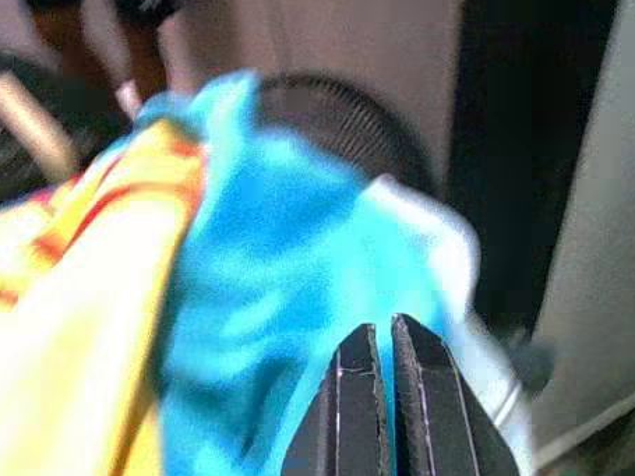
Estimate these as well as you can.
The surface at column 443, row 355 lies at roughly 9.3 cm from the camera.
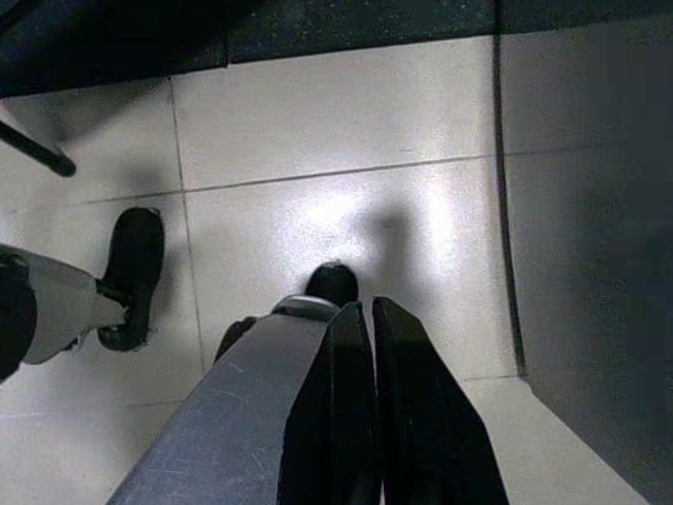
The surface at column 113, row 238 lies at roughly 63.0 cm from the camera.
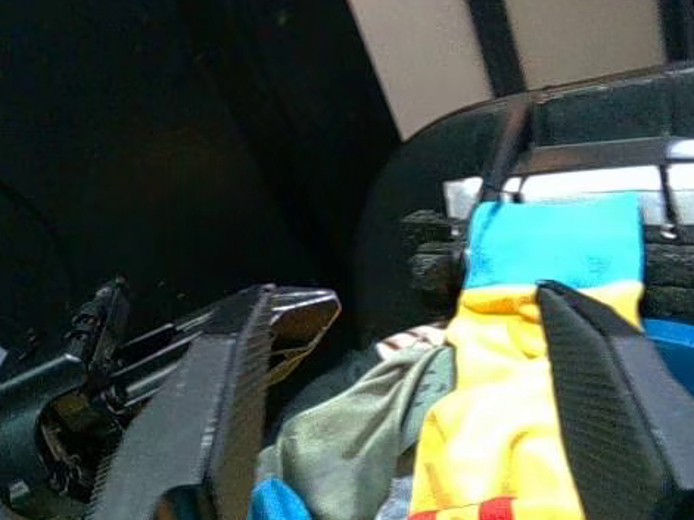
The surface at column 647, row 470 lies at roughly 7.1 cm from the camera.
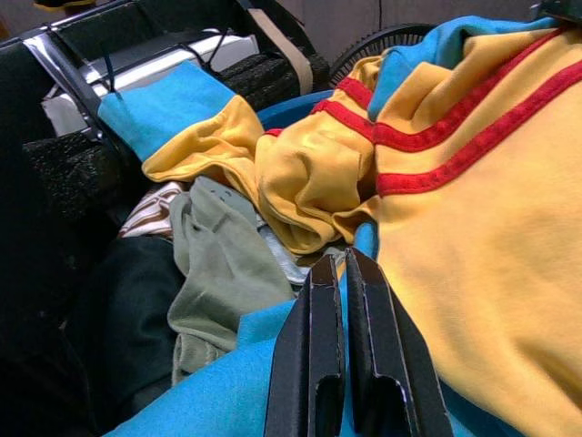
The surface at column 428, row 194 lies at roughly 15.8 cm from the camera.
